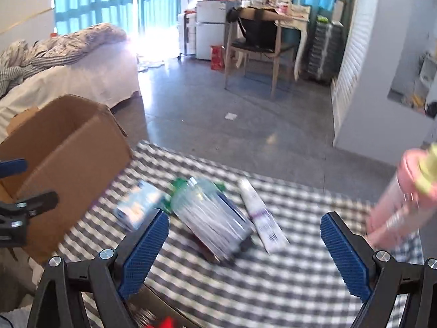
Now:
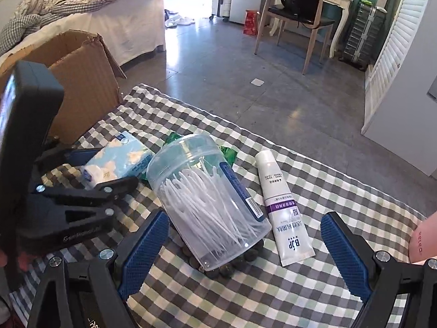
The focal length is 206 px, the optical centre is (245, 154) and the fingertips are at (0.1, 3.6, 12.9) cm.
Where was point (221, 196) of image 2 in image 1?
[222, 213]
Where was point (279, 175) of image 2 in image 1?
[255, 196]
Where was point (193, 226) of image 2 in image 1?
[207, 233]
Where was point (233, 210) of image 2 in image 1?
[230, 221]
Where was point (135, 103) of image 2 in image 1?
[142, 158]
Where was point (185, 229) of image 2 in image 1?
[202, 236]
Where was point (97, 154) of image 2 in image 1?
[123, 198]
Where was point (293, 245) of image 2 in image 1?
[273, 239]
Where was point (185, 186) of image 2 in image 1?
[198, 210]
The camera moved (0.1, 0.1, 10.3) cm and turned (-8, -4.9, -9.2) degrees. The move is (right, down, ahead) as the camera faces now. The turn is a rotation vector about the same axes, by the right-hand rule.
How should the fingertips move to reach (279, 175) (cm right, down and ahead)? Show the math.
In image 1: (255, 196)
Lens distortion: small
With the camera's turn undone = (255, 196) rotated by (8, 4.9, 9.2) degrees = (268, 169)
Shift in x = 268 - 279 = -11 px
Pixels from centre = 268 - 245 = 23 px
Depth = (focal length * move right - pixels from centre * move ahead) / shift = (206 * 0.1 - 23 * 10.3) / (-11) = (20.6 - 236.9) / (-11) = -216.3 / (-11) = 19.7 cm
Right of the camera = (x - centre x) * depth / focal length = (279 - 245) * 19.7 / 206 = 3.3 cm
Down from the camera = (y - centre y) * depth / focal length = (175 - 154) * 19.7 / 206 = 2.0 cm
From the fingertips = (right, down, depth) - fingertips = (3.3, 2.0, 19.7) - (0.1, 3.6, 12.9) = (3.2, -1.6, 6.8) cm
Between the fingers? no
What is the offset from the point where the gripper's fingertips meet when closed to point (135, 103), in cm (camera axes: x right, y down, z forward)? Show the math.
In image 1: (142, 158)
Lens distortion: too large to triangulate
Depth: about 25.3 cm
Right of the camera: about -15.5 cm
Down from the camera: about -7.2 cm
From the fingertips = (right, down, depth) - fingertips = (-15.5, -7.2, 25.3) - (0.1, 3.6, 12.9) = (-15.6, -10.8, 12.4) cm
Between the fingers? no
